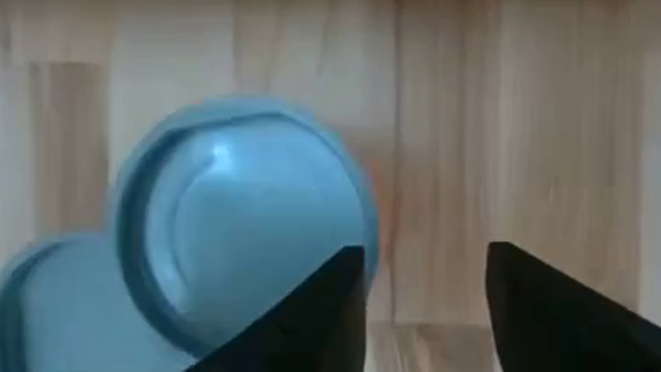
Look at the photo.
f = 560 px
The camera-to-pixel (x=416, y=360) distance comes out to 17.9 centimetres.
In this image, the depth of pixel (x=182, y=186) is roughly 13.9 centimetres.
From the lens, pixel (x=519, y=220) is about 17.1 centimetres away.
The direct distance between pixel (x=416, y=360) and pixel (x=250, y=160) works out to 8.9 centimetres.
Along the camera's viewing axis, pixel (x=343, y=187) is 13.0 centimetres out.
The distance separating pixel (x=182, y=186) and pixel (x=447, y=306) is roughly 9.1 centimetres.
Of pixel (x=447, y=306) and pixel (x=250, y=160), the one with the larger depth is pixel (x=447, y=306).
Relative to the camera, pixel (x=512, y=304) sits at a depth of 8.7 centimetres.
